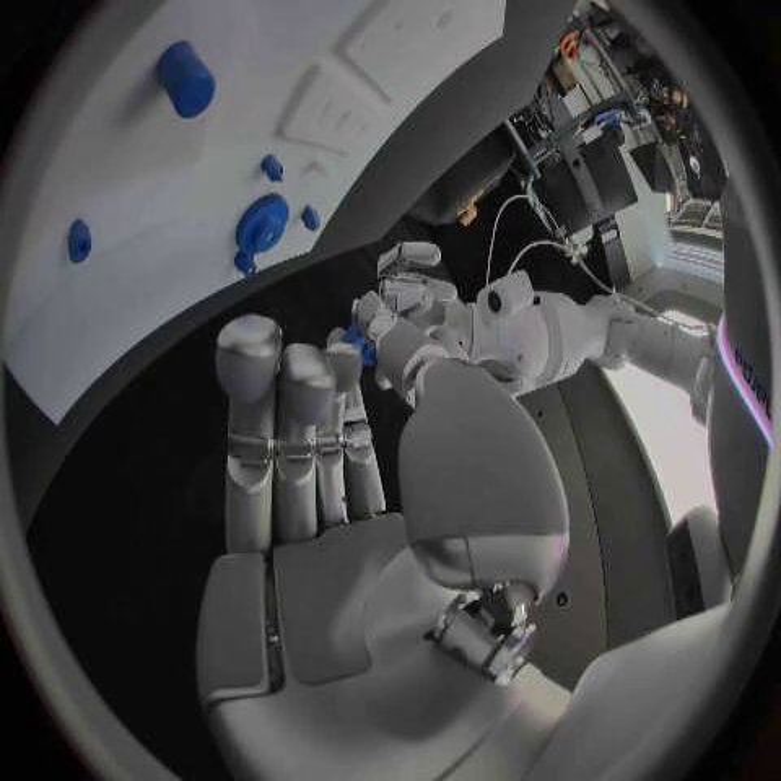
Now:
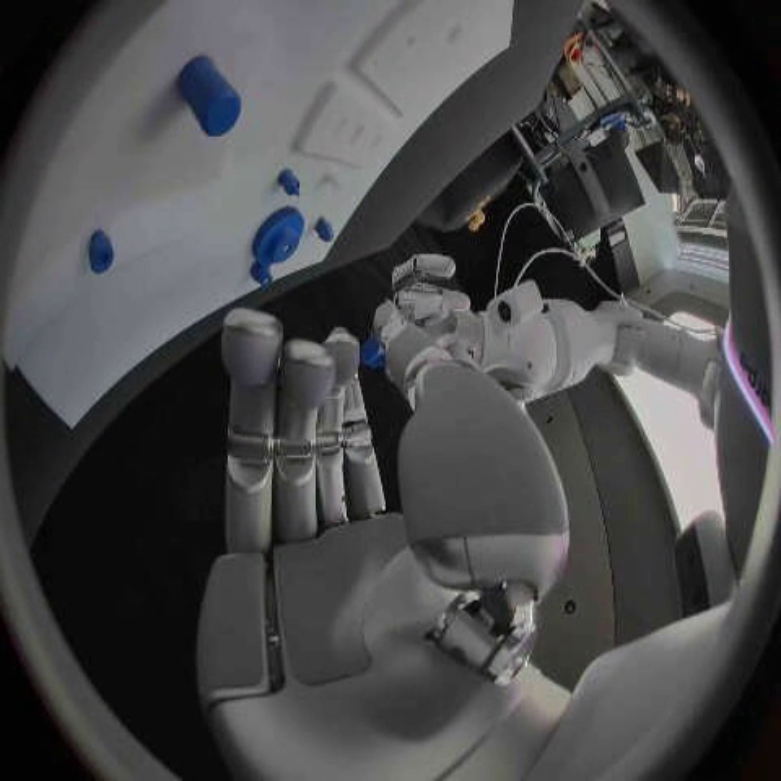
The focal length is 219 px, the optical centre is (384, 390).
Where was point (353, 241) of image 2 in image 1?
[342, 231]
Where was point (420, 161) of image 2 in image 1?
[410, 151]
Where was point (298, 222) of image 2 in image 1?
[283, 210]
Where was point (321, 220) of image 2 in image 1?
[307, 209]
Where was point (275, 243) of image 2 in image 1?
[259, 231]
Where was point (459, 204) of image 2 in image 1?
[451, 198]
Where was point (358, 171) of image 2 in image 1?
[345, 158]
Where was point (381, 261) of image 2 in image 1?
[369, 251]
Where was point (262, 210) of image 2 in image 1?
[245, 197]
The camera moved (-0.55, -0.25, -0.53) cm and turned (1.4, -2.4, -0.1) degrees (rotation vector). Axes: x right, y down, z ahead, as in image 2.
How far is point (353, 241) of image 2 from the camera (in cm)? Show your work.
In image 1: (342, 231)
Lens distortion: too large to triangulate
Estimated depth: about 41.3 cm
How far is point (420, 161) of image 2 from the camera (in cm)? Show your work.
In image 1: (410, 151)
Lens distortion: too large to triangulate
Estimated depth: about 29.5 cm
